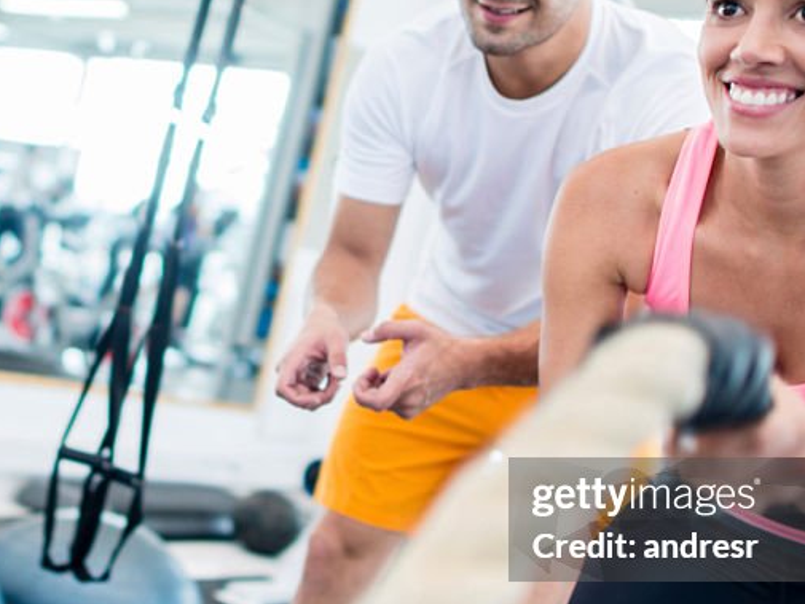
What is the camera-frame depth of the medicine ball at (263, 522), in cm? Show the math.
Edge pixels: (232, 521), (303, 522)
Physical size across the line of sight ≈ 27.1 cm
Apparent size = sqrt((303 - 232)^2 + (522 - 521)^2) = 71 px
Focal length ≈ 1180 px
Distance from the camera = focal length * physical size / apparent size = 1180 * 27.1 / 71 = 450.4 cm
